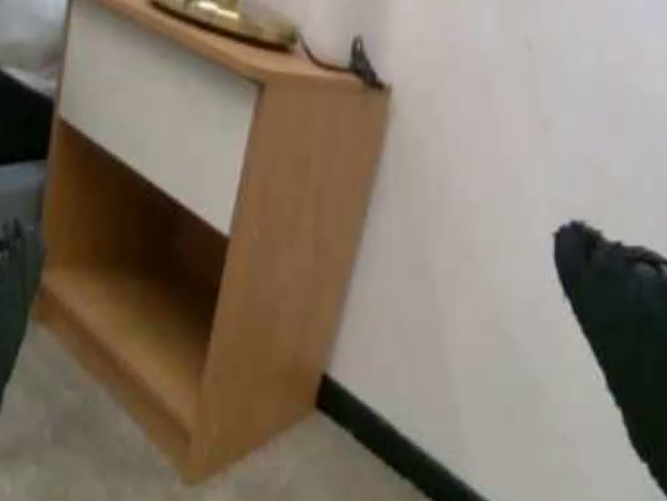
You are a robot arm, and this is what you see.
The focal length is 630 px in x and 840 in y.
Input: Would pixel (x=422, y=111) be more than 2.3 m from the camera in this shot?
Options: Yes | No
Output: No
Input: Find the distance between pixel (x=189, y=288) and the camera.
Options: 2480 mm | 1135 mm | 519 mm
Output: 1135 mm
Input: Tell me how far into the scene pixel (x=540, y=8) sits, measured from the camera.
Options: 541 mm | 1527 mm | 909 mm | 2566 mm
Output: 909 mm
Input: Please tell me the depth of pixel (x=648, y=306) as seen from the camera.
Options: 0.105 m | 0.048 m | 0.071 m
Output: 0.105 m
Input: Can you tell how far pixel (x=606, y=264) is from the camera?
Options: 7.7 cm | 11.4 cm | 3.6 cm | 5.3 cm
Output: 11.4 cm
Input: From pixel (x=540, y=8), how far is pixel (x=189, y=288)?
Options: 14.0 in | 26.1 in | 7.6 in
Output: 26.1 in
